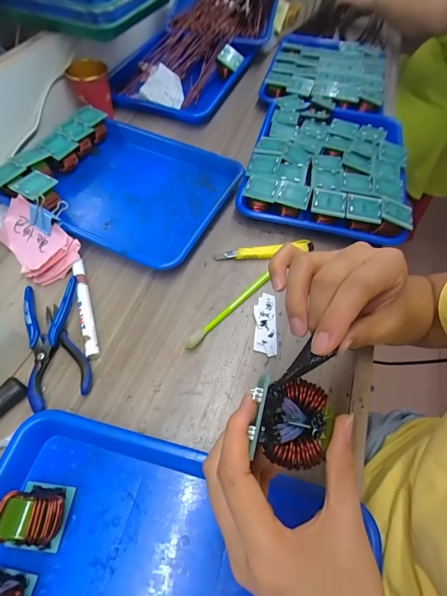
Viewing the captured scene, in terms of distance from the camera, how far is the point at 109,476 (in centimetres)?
29.6

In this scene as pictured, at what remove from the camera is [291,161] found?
0.48m

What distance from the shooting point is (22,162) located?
0.46m

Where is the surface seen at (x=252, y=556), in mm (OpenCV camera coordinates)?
(13, 113, 138)

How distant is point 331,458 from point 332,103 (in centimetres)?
64.4

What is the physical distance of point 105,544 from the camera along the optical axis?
271 mm

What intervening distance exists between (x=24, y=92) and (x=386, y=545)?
0.77 meters

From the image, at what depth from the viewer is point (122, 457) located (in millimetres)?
304

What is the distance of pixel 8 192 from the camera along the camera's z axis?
1.495 ft

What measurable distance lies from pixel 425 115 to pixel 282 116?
83.0cm

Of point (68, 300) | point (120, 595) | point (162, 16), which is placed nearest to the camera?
point (120, 595)

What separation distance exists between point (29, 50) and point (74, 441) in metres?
0.59

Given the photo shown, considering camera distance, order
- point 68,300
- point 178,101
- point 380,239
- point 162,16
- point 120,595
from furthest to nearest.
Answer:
point 162,16 > point 178,101 > point 380,239 > point 68,300 > point 120,595

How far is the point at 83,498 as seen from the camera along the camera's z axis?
0.936ft

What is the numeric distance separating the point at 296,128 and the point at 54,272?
44.6cm

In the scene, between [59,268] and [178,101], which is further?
[178,101]

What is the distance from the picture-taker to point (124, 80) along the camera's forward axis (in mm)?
768

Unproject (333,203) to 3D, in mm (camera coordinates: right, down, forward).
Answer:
(155, -133, 443)

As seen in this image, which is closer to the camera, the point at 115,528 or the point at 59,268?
the point at 115,528

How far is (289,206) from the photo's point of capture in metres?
0.45

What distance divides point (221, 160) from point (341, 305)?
436mm

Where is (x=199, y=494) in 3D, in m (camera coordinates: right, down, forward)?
(-0.022, 0.180, 0.289)

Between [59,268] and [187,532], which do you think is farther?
[59,268]
